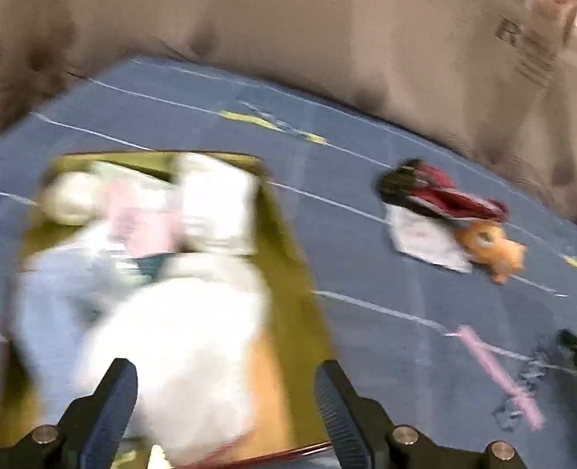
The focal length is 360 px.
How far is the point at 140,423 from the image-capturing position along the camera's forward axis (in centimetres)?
13.1

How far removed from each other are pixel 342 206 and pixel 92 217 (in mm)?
244

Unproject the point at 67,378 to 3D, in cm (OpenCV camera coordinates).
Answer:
(-9.8, 6.5, 12.8)

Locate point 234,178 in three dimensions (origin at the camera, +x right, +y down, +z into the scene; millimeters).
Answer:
(-42, -45, 280)

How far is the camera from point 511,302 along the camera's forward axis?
35.1cm

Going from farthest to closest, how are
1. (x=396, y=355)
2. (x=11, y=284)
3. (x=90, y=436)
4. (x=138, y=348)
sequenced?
(x=396, y=355), (x=11, y=284), (x=138, y=348), (x=90, y=436)

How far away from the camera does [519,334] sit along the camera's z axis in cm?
31.8

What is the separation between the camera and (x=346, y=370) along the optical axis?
232 mm

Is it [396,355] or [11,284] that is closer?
[11,284]

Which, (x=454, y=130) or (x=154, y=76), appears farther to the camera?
(x=454, y=130)

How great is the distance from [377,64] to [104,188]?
458mm

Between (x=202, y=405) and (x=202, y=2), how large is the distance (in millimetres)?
581

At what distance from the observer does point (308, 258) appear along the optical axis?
0.990 feet

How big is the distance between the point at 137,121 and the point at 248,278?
296mm

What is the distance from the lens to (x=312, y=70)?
0.535m

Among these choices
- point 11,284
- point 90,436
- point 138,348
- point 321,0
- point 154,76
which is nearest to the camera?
point 90,436

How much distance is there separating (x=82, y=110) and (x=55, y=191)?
207mm

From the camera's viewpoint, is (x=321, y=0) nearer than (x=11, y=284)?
No

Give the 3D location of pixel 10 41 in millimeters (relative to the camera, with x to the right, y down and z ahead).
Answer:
(-492, -388, 440)

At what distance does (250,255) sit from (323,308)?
69mm

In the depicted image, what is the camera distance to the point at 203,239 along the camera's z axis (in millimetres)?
242

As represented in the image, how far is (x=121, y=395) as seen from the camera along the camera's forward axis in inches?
3.37

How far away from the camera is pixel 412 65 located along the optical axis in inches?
20.06
